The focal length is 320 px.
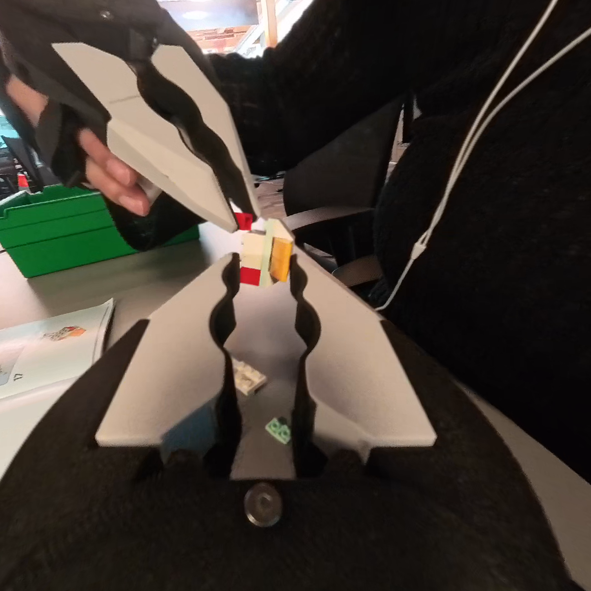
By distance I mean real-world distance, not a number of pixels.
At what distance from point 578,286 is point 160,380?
0.177 meters

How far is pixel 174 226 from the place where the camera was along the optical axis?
273 mm

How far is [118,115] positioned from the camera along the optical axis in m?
0.118

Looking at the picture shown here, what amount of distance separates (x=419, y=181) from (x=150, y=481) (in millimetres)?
247

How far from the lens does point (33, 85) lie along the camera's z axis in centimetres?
11.5

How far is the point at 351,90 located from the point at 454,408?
1.043 feet

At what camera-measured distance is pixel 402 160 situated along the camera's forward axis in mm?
270

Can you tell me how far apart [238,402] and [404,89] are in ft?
1.045

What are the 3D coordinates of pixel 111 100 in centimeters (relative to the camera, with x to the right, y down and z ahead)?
(-7.5, -7.9, 12.0)

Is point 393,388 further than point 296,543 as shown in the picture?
Yes

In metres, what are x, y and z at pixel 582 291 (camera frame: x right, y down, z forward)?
(0.124, -0.002, 0.151)

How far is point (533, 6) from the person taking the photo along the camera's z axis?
0.178 m

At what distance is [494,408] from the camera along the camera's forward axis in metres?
0.200

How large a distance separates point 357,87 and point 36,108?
0.860 feet

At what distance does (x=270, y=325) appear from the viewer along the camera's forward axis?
0.288 meters

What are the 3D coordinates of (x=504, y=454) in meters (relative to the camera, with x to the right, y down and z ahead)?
(0.040, 0.031, 0.066)

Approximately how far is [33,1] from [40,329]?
11.30 inches

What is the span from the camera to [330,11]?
0.265m

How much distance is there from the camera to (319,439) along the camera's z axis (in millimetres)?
75

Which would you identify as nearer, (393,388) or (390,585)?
(390,585)
